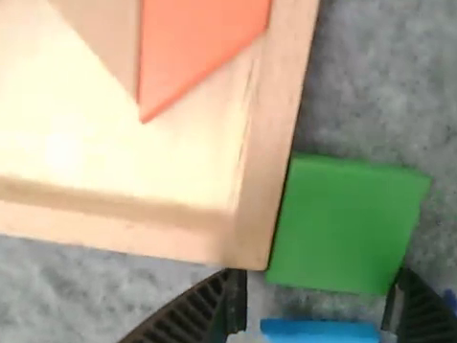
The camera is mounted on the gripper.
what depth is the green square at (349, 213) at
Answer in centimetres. 12 cm.
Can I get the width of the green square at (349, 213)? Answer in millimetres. 36 mm.
